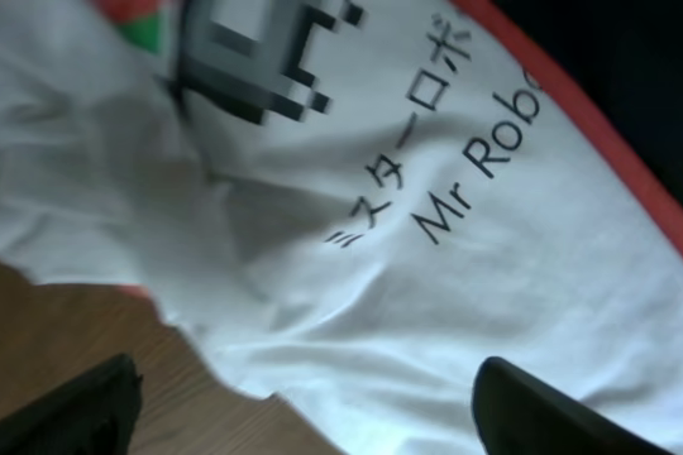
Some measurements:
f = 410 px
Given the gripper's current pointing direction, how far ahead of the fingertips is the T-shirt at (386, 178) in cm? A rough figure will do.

8 cm

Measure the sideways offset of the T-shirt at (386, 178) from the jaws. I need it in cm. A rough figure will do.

Right 3 cm

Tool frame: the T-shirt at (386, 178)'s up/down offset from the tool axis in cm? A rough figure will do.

Up 2 cm

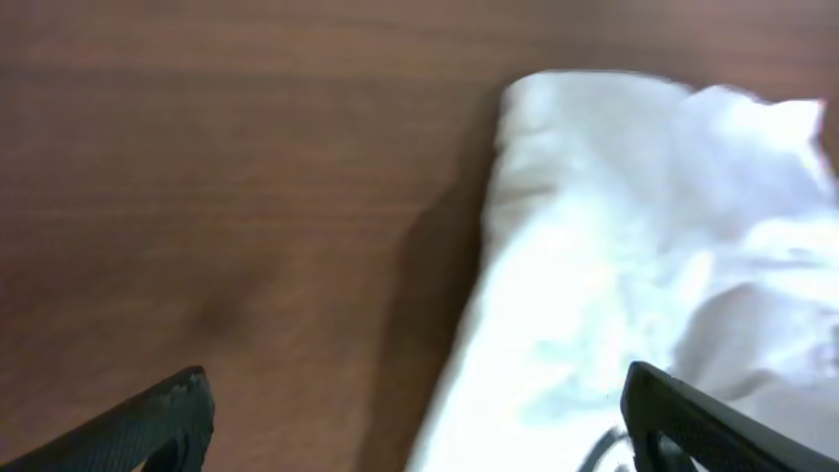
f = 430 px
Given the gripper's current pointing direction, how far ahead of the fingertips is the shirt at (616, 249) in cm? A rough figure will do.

13 cm

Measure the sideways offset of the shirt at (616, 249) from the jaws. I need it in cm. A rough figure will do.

Right 11 cm

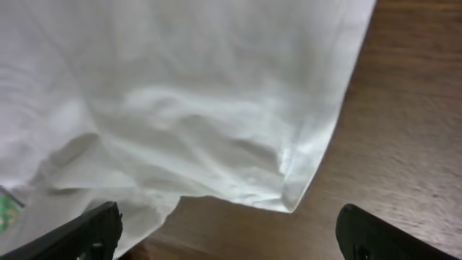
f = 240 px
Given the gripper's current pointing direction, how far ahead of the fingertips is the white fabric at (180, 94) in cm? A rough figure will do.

7 cm

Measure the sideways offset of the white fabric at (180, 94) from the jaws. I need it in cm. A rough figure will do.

Left 3 cm

